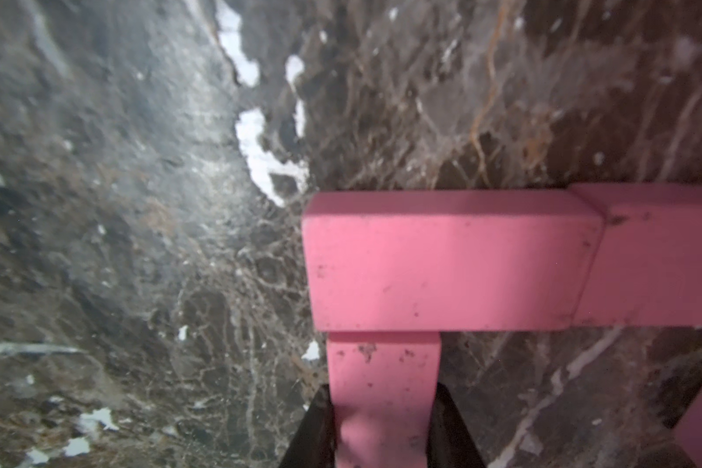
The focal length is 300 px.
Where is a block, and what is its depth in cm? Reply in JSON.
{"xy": [384, 369], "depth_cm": 7.6}
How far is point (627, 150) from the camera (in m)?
0.067
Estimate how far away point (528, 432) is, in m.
0.110
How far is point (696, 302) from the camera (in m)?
0.066
